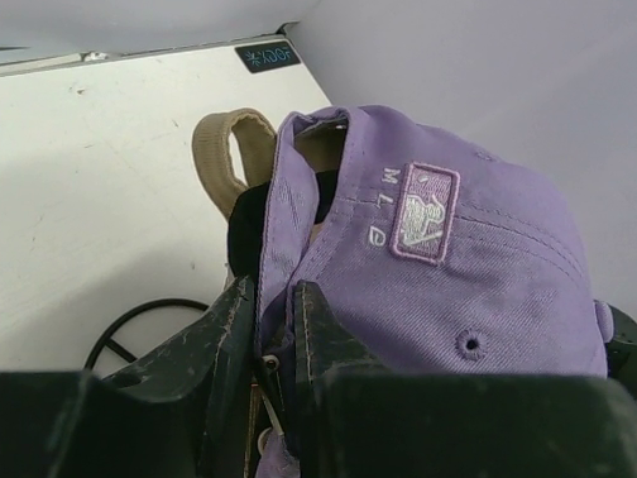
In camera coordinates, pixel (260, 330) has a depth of 0.13 meters.
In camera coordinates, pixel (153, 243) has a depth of 0.36 meters.
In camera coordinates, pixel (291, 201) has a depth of 0.15 meters.
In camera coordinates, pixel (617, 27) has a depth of 0.50 meters.
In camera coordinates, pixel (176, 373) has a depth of 0.08 meters.
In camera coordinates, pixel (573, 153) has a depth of 0.56 meters.
